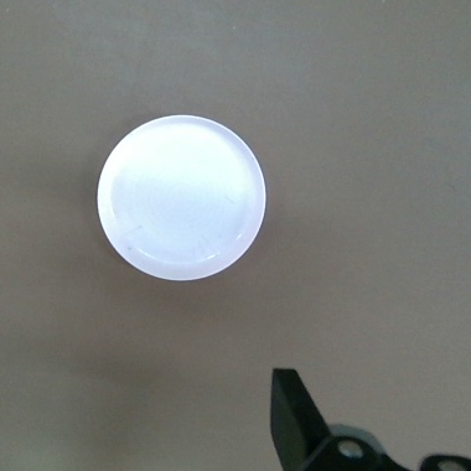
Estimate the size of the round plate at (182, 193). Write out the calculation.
Real size: about 18.5 cm
Edge pixels: (98, 197), (264, 197)
Apparent size = 264 - 98 = 166 px
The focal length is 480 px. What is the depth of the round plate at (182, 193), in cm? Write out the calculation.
Depth = focal length * real size / apparent size = 480 * 18.5 / 166 = 53.5 cm
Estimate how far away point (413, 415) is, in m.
0.601
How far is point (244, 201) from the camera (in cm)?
54.1
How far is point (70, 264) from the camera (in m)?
0.564
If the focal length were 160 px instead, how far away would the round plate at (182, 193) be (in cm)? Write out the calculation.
Depth = focal length * real size / apparent size = 160 * 18.5 / 166 = 17.8 cm
